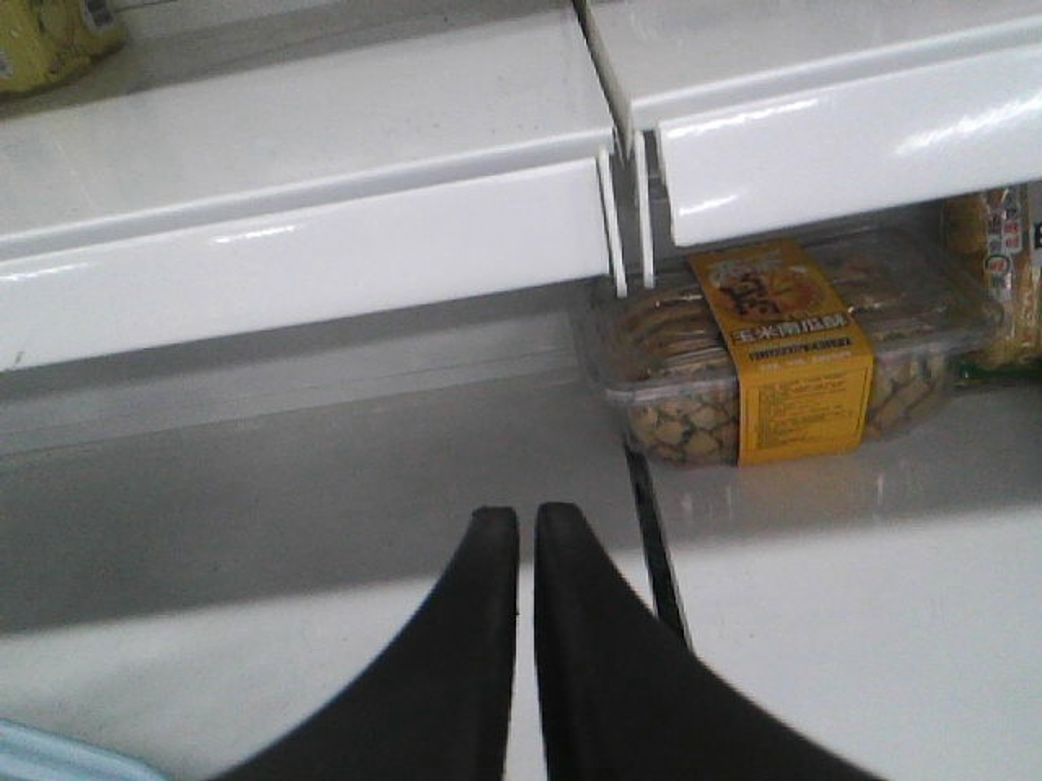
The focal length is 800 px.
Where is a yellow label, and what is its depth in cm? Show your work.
Position in the image: (783, 349)
Opposite edges: (732, 362), (862, 330)
Size in pixels = √((862 − 732)² + (362 − 330)²) = 134 px
Physical size ≈ 7.5 cm
Depth = focal length × physical size ÷ size in pixels = 800 × 7.5 ÷ 134 = 44.8 cm
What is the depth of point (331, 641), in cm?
47.0
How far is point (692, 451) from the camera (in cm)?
51.1
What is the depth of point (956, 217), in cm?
52.2
